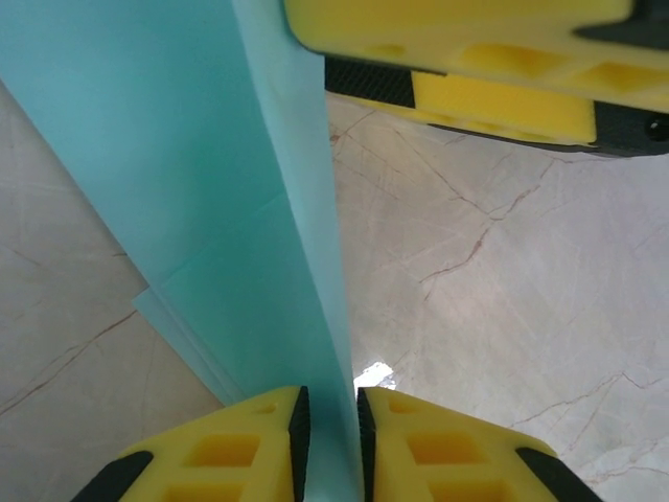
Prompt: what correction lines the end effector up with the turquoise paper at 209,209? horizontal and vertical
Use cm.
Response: 2.5 centimetres left, 4.3 centimetres up

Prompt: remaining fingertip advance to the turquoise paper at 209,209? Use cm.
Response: 1.3 centimetres

